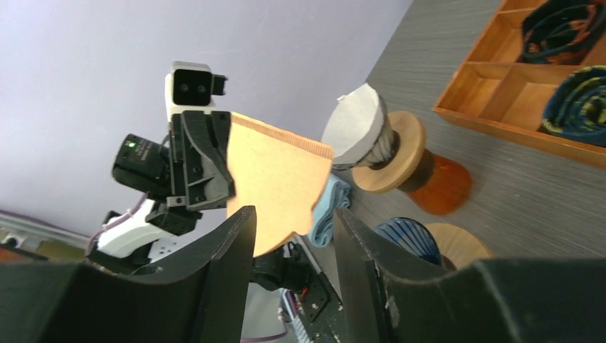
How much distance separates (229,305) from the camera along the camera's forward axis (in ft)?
0.308

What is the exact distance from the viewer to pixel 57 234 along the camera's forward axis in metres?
0.775

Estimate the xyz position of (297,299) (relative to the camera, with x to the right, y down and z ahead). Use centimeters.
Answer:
(-0.3, 27.0, 67.3)

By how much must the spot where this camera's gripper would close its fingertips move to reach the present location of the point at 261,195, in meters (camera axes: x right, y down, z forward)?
(-0.025, -0.003, 0.077)

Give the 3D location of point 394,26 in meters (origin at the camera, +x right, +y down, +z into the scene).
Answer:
(0.269, -0.418, 0.864)

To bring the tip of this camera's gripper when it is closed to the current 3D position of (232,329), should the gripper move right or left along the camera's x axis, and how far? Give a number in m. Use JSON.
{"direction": "left", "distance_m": 0.018}

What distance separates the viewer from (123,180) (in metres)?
0.370

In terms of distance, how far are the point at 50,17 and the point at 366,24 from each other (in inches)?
28.62

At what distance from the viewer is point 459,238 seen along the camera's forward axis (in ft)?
0.907

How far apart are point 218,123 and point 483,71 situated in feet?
1.385

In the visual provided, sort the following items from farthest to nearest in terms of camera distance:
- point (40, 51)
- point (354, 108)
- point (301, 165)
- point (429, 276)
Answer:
point (40, 51), point (354, 108), point (301, 165), point (429, 276)

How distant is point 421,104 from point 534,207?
300 mm

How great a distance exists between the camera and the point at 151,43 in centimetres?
69.9

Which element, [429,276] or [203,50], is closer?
[429,276]

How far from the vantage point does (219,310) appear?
83 millimetres

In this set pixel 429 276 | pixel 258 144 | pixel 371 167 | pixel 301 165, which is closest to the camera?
pixel 429 276

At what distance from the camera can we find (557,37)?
0.374 m

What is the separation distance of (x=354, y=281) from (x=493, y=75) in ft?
1.664

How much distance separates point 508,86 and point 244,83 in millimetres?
579

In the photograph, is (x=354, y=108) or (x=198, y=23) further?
(x=198, y=23)

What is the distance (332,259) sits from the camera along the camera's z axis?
638 millimetres

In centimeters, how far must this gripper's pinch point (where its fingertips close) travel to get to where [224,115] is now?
20.7

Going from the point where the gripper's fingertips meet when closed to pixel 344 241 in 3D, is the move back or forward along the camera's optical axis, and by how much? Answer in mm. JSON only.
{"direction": "back", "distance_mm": 34}

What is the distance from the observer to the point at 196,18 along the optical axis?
708mm

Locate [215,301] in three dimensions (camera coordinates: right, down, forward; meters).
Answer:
(-0.021, 0.032, 0.078)

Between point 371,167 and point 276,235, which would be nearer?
point 276,235

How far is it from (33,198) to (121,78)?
0.366 m
